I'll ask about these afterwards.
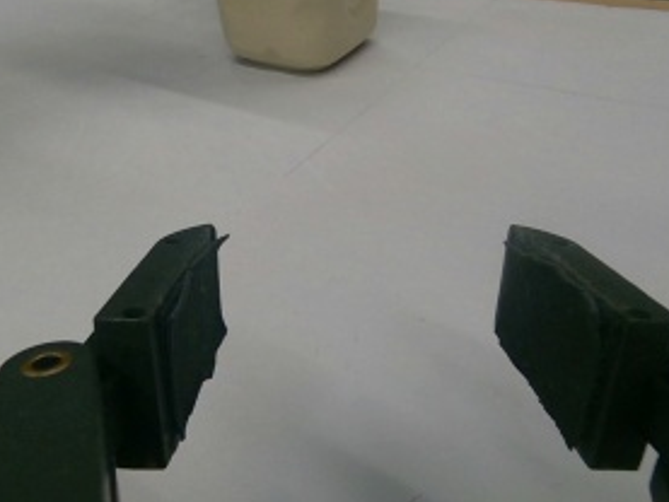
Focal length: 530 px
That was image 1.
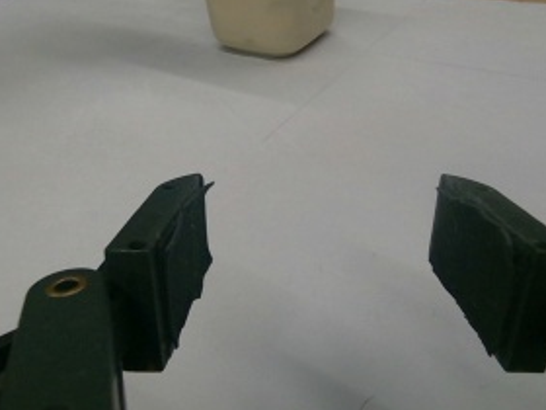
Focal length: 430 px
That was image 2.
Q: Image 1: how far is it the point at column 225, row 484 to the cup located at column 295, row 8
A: It's about 9.5 inches.
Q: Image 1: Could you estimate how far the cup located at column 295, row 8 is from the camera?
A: The depth is 11.0 inches.
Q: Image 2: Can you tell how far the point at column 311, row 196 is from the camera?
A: 7.7 inches or so.
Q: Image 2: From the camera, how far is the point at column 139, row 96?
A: 11.4 inches or so.
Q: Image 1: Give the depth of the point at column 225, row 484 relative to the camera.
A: Roughly 5.1 inches from the viewpoint.
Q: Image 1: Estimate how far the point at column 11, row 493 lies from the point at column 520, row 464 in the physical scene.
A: Roughly 4.6 inches.
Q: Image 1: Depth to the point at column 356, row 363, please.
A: 6.1 inches, roughly.
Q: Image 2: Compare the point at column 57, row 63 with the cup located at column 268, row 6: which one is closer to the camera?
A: The cup located at column 268, row 6.
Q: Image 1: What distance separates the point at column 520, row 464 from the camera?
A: Roughly 5.1 inches.
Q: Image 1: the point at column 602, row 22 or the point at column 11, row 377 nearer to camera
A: The closer one is the point at column 11, row 377.
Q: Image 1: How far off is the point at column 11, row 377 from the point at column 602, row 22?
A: Around 15.5 inches.
